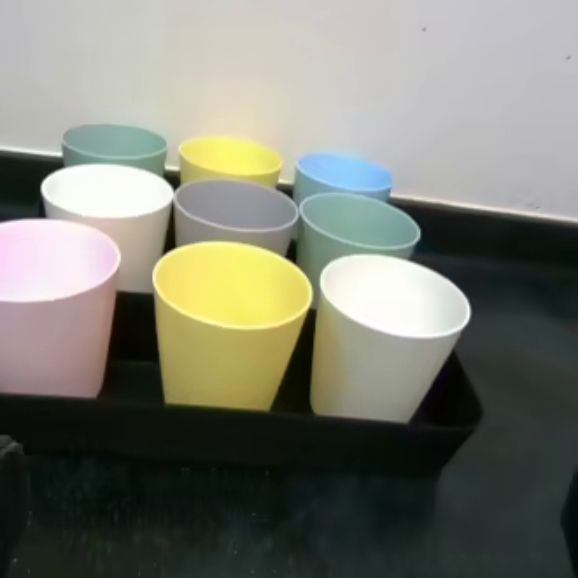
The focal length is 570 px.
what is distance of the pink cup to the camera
0.236 meters
